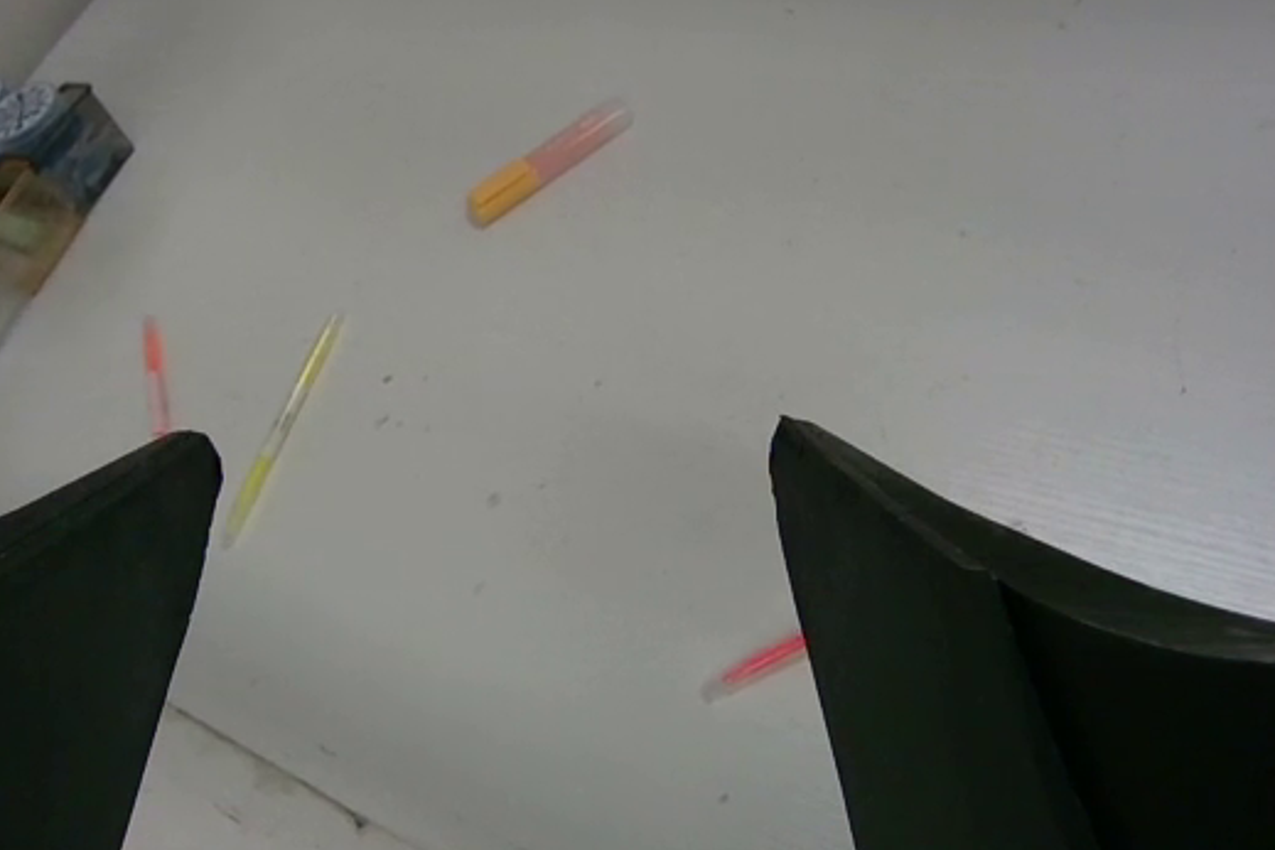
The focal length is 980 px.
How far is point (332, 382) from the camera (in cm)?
57.7
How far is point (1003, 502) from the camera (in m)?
0.420
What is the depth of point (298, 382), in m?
0.586
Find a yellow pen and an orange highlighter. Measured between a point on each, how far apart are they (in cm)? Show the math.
Yellow pen: pixel (332, 327), depth ≈ 60.0 cm
Orange highlighter: pixel (517, 180), depth ≈ 60.0 cm
Offset across the image ≈ 14.5 cm
Depth offset = 60.0 - 60.0 = 0.0 cm
Total distance = √(offset across the image² + depth offset²) = √(14.5² + 0.0²) = 14.5 cm
